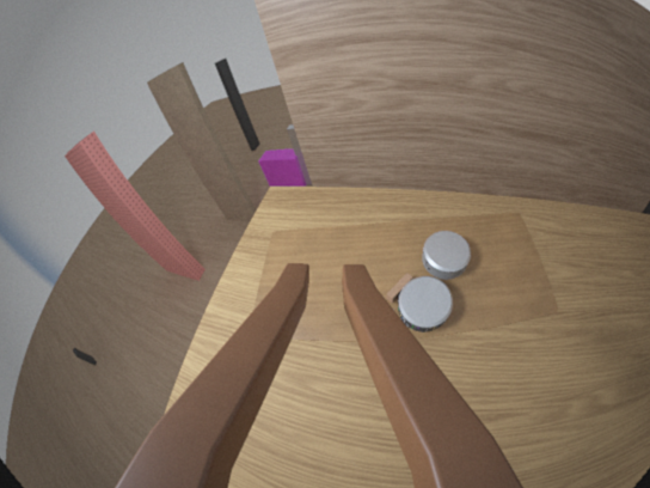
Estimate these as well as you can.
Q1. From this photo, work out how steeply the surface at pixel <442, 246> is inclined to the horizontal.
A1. 0°

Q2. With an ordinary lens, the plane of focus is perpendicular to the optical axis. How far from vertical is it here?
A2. 51°

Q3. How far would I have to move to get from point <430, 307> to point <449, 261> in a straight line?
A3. 8.9cm

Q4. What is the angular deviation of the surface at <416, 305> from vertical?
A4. 90°

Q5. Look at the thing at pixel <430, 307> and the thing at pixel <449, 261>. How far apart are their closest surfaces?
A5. 1.7cm

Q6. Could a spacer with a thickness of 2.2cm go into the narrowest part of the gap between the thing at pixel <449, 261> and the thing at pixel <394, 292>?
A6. yes

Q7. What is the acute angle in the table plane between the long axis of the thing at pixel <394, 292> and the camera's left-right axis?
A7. 40°

